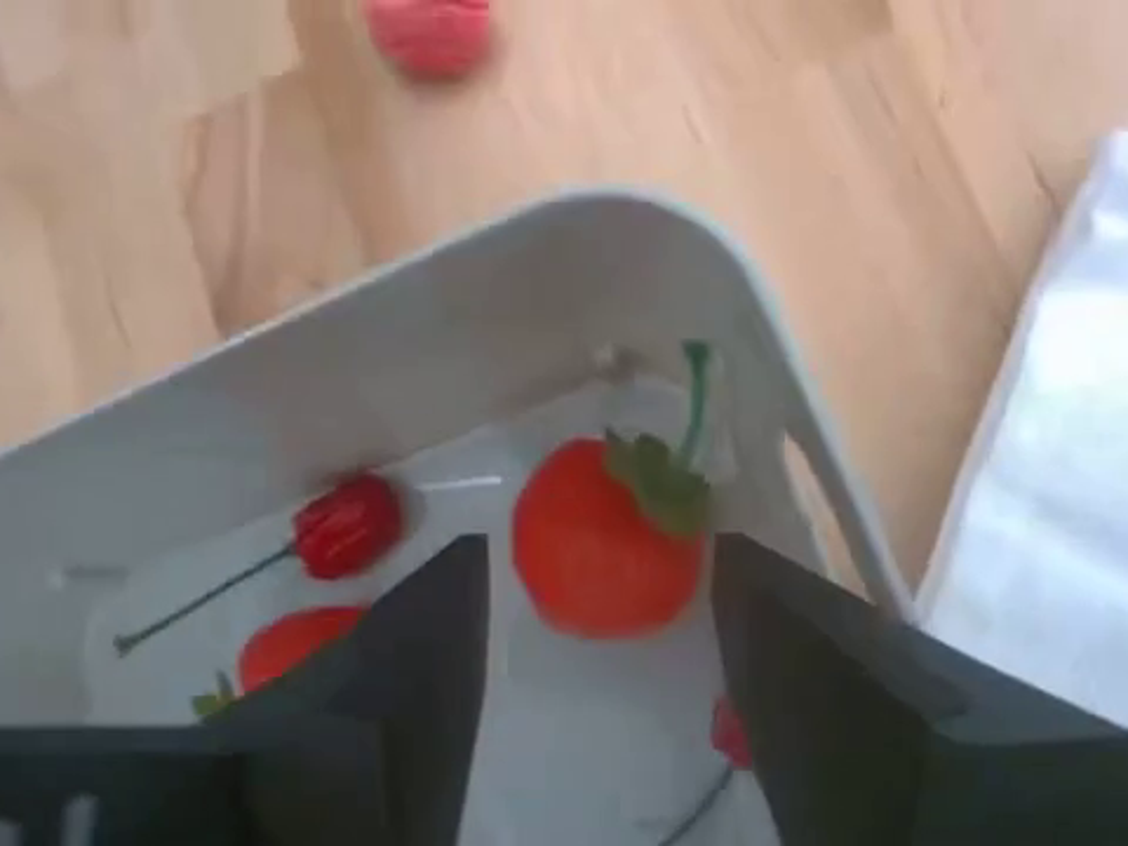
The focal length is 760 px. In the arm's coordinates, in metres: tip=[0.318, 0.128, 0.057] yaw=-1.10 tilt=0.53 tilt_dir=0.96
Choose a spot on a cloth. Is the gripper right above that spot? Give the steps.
Cloth: pixel (1112, 576)
Going straight down, the gripper lands at: (640, 547)
Gap right in the image ≈ 0.088 m
Gap up in the image ≈ -0.006 m
Image right, in the arm's axes = (cos(yaw), sin(yaw)) = (cos(-1.10), sin(-1.10)) = (0.454, -0.891)
Image up, in the arm's axes = (-sin(yaw), cos(yaw)) = (0.891, 0.454)
Move = gap right × image right + gap up × image up = 0.088 × (0.454, -0.891) + (-0.006) × (0.891, 0.454) = (0.035, -0.081) m
Target = tip + move = (0.318, 0.128) + (0.035, -0.081) = (0.353, 0.047) m
Distance to move = √(0.035² + (-0.081)²) = 0.088 m
Lined up (within 0.02 m)? 0.088 ≥ 0.02, so no
